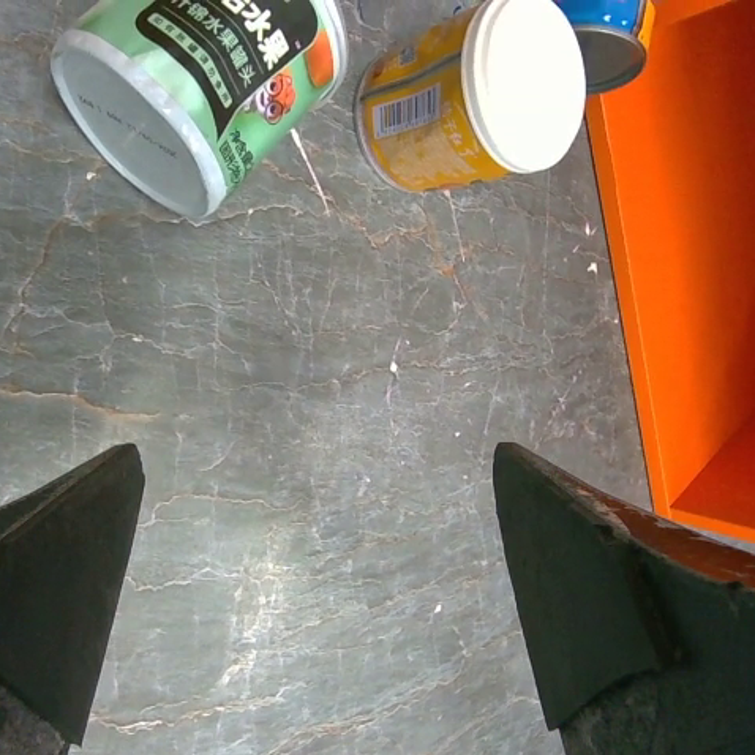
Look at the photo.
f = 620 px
Question: If the green can located at (182, 87) were dragged vertically to the bottom of the photo, would the bottom-right quarter contain it?
Answer: no

Question: Suppose the gripper grabbed at its current spot and missed the yellow white-lidded can located at (469, 103); from the camera's view, was the miss to the right or left of the yellow white-lidded can located at (469, 103)?
Answer: left

Question: Swinging the camera right or left would put the blue-labelled tin located at (615, 27) closer to the centre of view. Which is it?
Answer: right

Question: Stitching this image onto the right end of a panorama, would the blue-labelled tin located at (615, 27) sit nearer the stitch line than the far edge?
Answer: no

Question: Which way do you tap the green can located at (182, 87), right or left in this view, to open the gap between it and the yellow white-lidded can located at (469, 103)?
Answer: left

